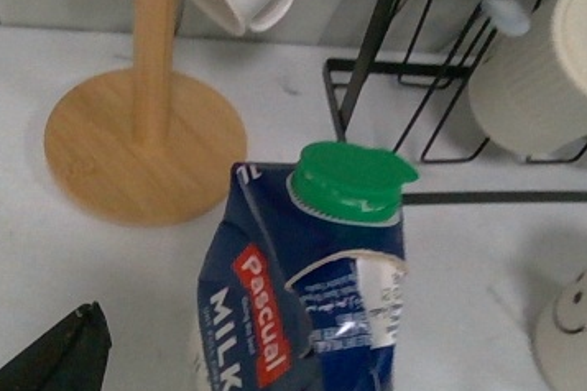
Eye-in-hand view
How far forward is the green cap @ x=354, y=183, measured from the fingertips along where the gripper points (cm)? Reply in plain English. The axial distance from the jaws to the green cap @ x=354, y=183 is 7.5 cm.
